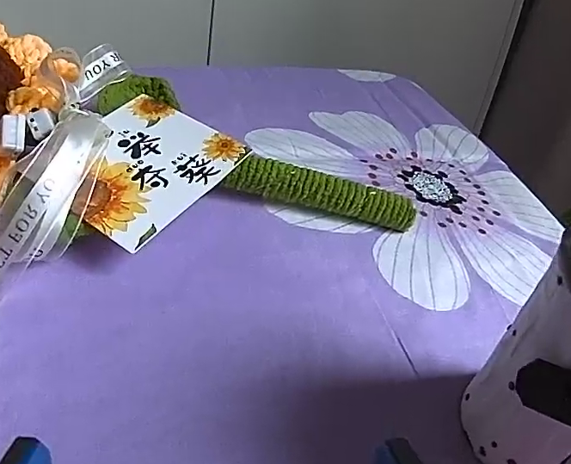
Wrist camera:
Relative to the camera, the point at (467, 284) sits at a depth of 12.2 in.
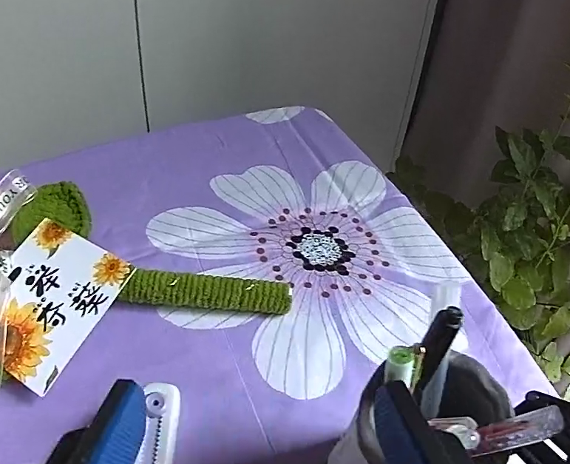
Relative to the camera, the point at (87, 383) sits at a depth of 10.4 in.
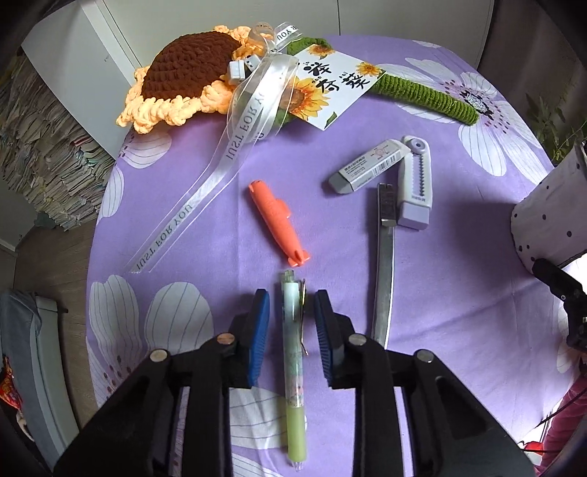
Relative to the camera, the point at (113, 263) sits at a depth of 6.3 in.
